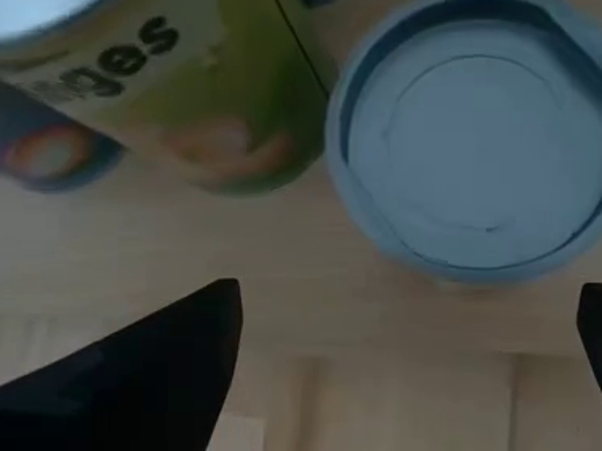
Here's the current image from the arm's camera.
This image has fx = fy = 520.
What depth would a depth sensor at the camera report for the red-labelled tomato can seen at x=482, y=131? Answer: The camera is separated from the red-labelled tomato can seen at x=482, y=131 by 10.6 cm.
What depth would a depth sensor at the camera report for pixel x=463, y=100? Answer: The camera is separated from pixel x=463, y=100 by 10.9 cm.
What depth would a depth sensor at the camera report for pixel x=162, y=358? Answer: The camera is separated from pixel x=162, y=358 by 7.6 cm.
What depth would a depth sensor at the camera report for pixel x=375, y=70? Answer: The camera is separated from pixel x=375, y=70 by 11.7 cm.
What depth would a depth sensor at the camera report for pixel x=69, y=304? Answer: The camera is separated from pixel x=69, y=304 by 18.9 cm.
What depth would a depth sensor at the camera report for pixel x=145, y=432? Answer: The camera is separated from pixel x=145, y=432 by 7.3 cm.
